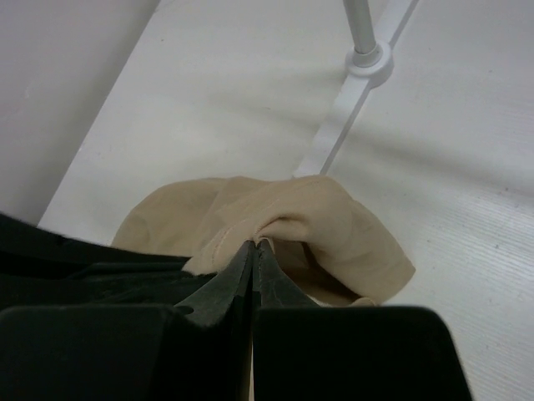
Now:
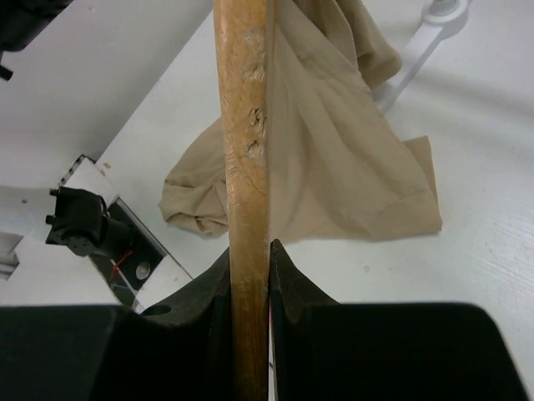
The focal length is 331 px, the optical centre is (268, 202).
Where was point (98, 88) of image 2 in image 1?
[16, 161]
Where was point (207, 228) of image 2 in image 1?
hidden
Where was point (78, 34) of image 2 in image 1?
out of view
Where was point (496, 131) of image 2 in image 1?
[438, 196]
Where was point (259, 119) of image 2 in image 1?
moved
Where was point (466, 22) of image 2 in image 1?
[393, 69]
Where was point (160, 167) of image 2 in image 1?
hidden
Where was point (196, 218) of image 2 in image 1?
hidden
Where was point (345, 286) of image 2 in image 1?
hidden
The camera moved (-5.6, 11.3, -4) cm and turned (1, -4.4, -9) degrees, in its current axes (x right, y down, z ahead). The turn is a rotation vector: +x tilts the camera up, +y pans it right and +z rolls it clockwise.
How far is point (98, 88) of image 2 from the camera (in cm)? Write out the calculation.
Match in image 1: (16, 161)
Lens distortion: small
With the camera's turn undone = (16, 161) rotated by (-1, 4.4, 9) degrees = (63, 134)
Shift in y = 134 - 88 = 46 px
Pixels from centre = 134 - 202 = -68 px
Depth = (focal length * move down - pixels from centre * move ahead) / shift = (331 * 11.3 - (-68) * (-4)) / 46 = (3740.3 - 272) / 46 = 3468.3 / 46 = 75.4 cm
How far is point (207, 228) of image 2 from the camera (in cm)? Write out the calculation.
Match in image 1: hidden, so can't triangulate
Depth by eye ~ 50.8 cm
